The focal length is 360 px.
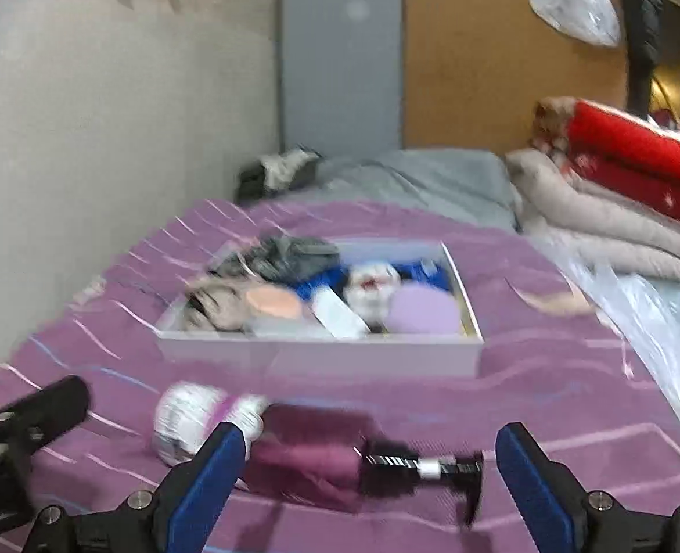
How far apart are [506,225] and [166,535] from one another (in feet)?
2.608

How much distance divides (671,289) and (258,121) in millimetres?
1261

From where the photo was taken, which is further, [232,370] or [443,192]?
[443,192]

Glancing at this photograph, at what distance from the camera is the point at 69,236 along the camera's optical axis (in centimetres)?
46.4

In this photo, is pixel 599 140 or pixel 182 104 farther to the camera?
pixel 182 104

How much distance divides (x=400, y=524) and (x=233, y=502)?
0.088m

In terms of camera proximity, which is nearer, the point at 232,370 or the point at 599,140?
the point at 232,370

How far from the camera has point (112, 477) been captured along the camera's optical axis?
157mm

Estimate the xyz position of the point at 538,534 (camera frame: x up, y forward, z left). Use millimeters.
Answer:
(-63, 61, -49)

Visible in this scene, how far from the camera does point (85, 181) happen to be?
483 millimetres

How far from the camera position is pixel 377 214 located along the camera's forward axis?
0.552m

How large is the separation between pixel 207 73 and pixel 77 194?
1.573ft

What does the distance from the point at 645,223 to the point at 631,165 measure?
147 mm

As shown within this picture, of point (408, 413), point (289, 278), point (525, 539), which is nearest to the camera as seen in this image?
point (525, 539)

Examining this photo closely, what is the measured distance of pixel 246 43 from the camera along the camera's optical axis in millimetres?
894

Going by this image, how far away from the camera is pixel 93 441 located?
0.178 meters

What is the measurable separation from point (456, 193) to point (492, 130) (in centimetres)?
41.6

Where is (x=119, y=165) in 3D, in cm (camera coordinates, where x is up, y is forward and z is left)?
(22.3, 55.8, 41.4)

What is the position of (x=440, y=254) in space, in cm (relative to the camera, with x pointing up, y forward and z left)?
(2.7, 40.8, -11.7)

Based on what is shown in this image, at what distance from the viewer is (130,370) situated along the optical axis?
0.805 feet

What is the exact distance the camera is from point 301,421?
16.4 cm

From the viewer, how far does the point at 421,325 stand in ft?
0.850

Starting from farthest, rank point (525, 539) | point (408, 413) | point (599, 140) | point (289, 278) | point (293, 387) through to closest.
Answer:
point (599, 140) → point (289, 278) → point (293, 387) → point (408, 413) → point (525, 539)
